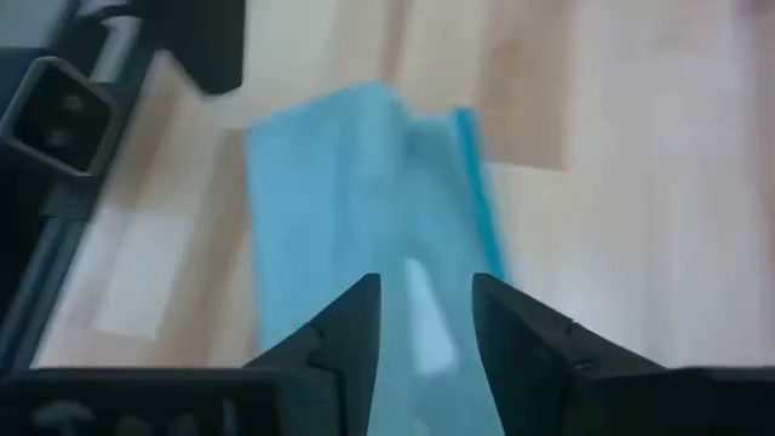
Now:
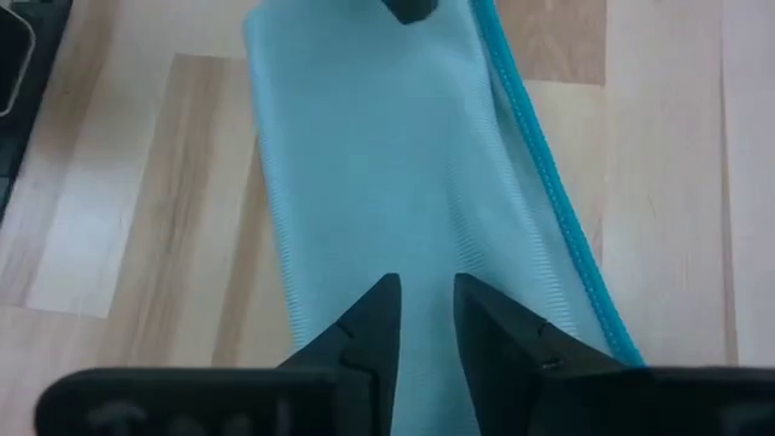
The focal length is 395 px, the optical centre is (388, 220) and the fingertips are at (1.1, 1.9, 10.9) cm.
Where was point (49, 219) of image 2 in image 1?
[112, 258]
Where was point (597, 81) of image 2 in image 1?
[559, 165]
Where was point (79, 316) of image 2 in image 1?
[134, 337]
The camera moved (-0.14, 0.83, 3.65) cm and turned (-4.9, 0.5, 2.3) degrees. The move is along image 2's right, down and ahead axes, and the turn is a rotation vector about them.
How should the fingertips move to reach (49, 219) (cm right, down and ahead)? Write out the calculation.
Match in image 1: (112, 258)
Lens distortion: small
Without the rotation = (112, 258) rotated by (4.9, -0.5, -2.3) degrees = (110, 235)
Shift in x = 110 - 49 = 61 px
Pixels from centre = 110 - 388 = -278 px
Depth = (focal length × move right - pixels from centre × move ahead) / shift = (395 × (-0.14) - (-278) × 3.65) / 61 = (-55.3 - (-1014.7)) / 61 = 959.4 / 61 = 15.7 cm
Right of the camera ≈ -13.7 cm
Down from the camera ≈ 0.0 cm
Offset = (right, down, depth) - fingertips = (-13.7, 0.0, 15.7) - (1.1, 1.9, 10.9) = (-14.8, -1.9, 4.8) cm
Between the fingers? no
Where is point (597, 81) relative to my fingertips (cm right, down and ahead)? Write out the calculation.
Match in image 1: (559, 165)
Lens distortion: small
Without the rotation = (559, 165) rotated by (4.9, -0.5, -2.3) degrees = (555, 123)
Shift in x = 555 - 597 = -42 px
Pixels from centre = 555 - 388 = 167 px
Depth = (focal length × move right - pixels from centre × move ahead) / shift = (395 × (-0.14) - 167 × 3.65) / (-42) = (-55.3 - 609.55) / (-42) = -664.85 / (-42) = 15.8 cm
Right of the camera = (x - centre x) × depth / focal length = (597 - 388) × 15.8 / 395 = 8.4 cm
Down from the camera = (y - centre y) × depth / focal length = (81 - 220) × 15.8 / 395 = -5.6 cm
Offset = (right, down, depth) - fingertips = (8.4, -5.6, 15.8) - (1.1, 1.9, 10.9) = (7.3, -7.5, 4.9) cm
Between the fingers? no
